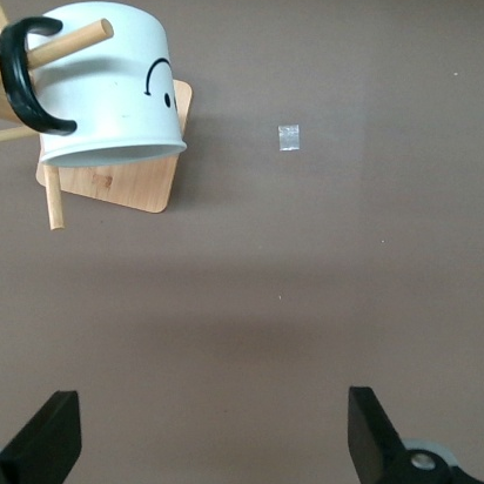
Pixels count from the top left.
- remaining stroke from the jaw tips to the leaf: not visible
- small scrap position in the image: x=289, y=138
